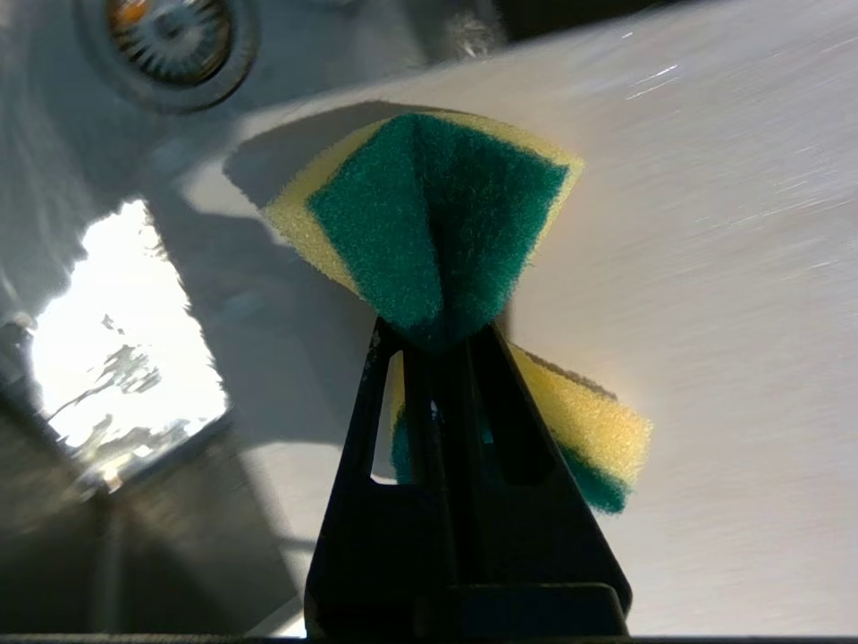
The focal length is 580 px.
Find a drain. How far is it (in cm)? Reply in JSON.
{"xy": [172, 46], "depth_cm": 41.5}
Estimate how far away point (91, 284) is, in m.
0.414
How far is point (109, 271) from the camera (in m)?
0.417
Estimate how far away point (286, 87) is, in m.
0.451
